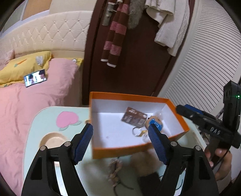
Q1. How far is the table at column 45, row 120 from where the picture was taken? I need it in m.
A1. 0.170 m.

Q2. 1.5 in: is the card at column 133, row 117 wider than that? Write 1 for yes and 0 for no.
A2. 1

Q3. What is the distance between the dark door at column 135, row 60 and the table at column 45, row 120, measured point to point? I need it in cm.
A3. 74.5 cm.

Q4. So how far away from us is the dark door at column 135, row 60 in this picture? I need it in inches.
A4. 28.3 in.

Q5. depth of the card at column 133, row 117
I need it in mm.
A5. 220 mm.

